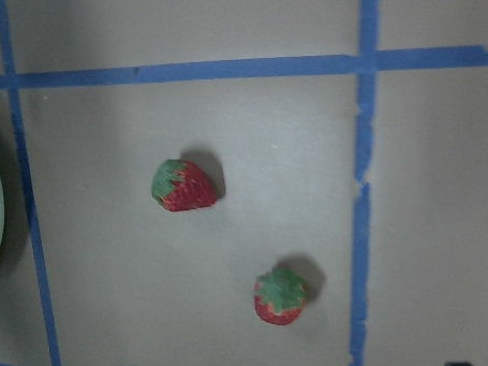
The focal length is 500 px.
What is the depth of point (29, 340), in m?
0.399
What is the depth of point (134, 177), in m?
0.322
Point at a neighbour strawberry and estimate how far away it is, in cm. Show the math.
Location: (279, 289)
Opposite edges: (280, 268), (280, 324)
Span in pixels = 324 - 268 = 56 px
True span ≈ 3.1 cm
Distance from the camera = focal length × true span / span in pixels = 500 × 3.1 / 56 = 27.7 cm
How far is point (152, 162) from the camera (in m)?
0.314
